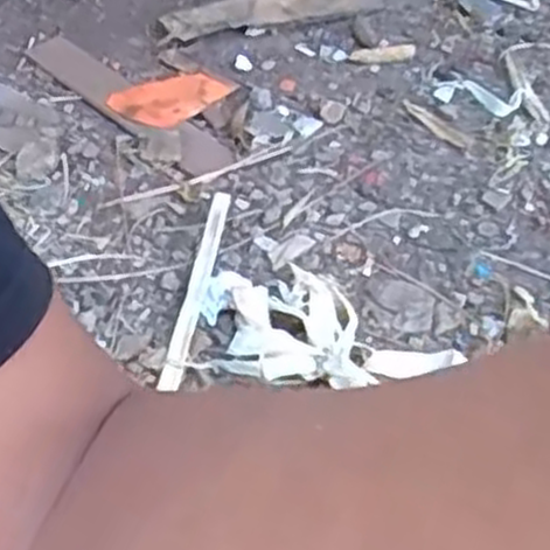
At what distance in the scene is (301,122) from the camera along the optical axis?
147.8cm

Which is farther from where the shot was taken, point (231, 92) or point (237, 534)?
point (231, 92)

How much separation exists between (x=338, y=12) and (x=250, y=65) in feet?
0.729

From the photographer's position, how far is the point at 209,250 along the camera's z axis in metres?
1.275

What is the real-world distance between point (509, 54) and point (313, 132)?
45.2 cm

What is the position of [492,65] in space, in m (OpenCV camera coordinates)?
(0.387, -0.378, 1.643)

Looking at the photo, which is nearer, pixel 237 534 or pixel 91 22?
pixel 237 534

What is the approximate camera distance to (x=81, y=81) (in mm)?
1541

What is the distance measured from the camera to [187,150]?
1.408 meters

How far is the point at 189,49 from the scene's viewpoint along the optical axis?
1.595 m

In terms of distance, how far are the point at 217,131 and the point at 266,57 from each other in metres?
0.250

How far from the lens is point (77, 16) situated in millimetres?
1658

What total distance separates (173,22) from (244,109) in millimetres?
243

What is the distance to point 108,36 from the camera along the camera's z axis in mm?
1627

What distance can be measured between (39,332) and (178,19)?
144.1 cm

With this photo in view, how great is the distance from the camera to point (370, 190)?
1.380 metres

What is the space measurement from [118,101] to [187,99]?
0.384 feet

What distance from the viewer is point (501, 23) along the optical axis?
5.673 ft

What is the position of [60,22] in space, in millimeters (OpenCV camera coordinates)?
(-409, -482, 1643)

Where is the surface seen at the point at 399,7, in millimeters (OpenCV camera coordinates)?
(243, -525, 1755)
